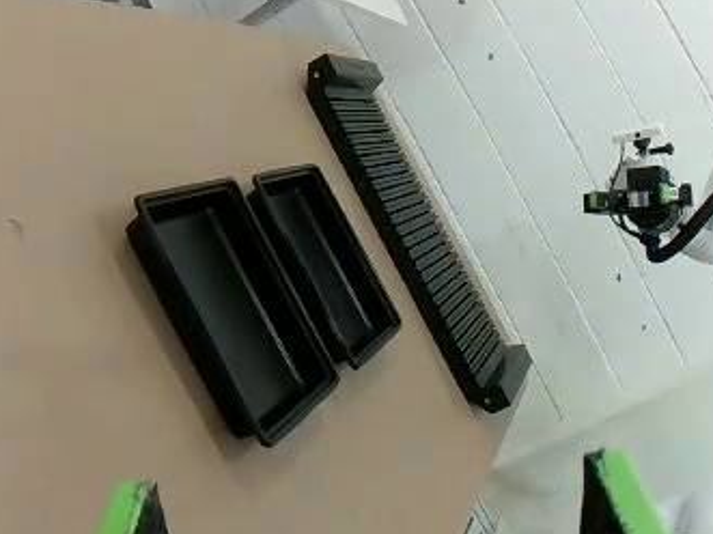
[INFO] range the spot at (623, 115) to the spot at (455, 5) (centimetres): 53
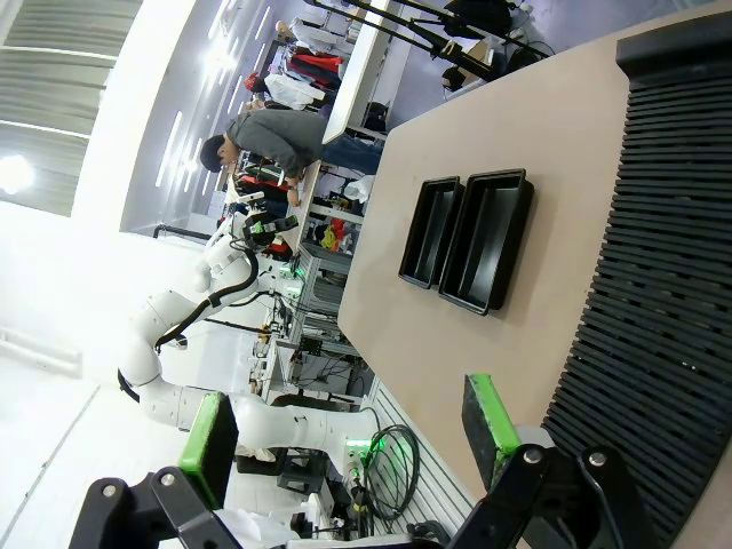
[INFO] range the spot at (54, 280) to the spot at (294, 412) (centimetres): 398
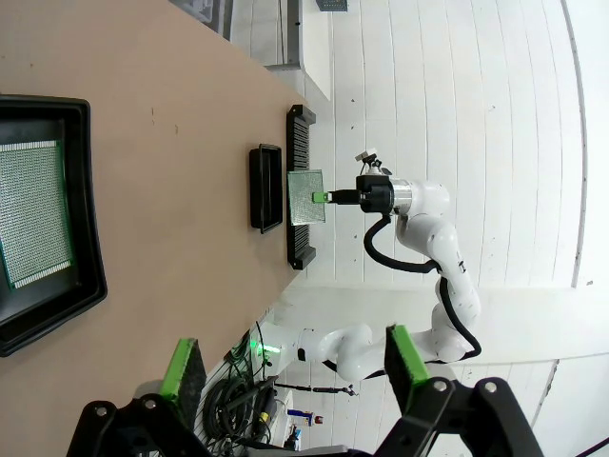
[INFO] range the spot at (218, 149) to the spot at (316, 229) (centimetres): 163
